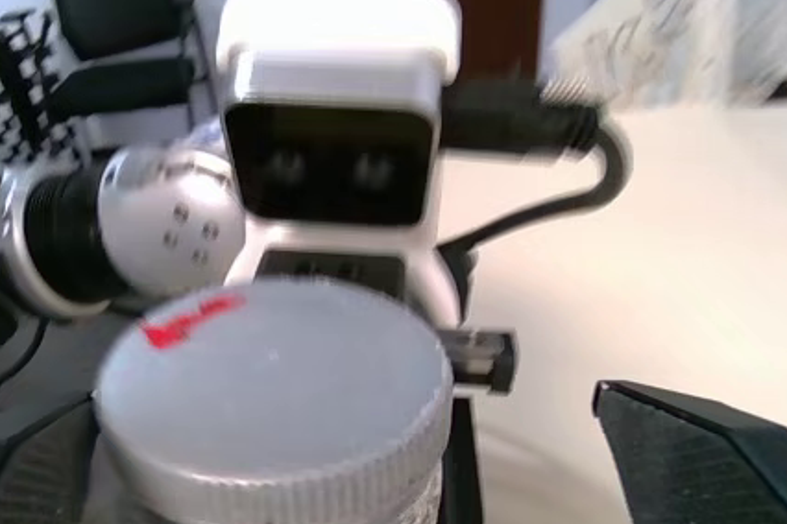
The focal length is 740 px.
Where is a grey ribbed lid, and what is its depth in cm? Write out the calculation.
Location: (268, 408)
Opposite edges: (106, 440), (451, 377)
Span in pixels = √((451 − 106)² + (440 − 377)²) = 351 px
True span ≈ 4.5 cm
Distance = focal length × true span / span in pixels = 740 × 4.5 / 351 = 9.5 cm
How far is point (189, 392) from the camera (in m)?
0.095
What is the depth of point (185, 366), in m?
0.100
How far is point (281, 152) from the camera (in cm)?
15.6
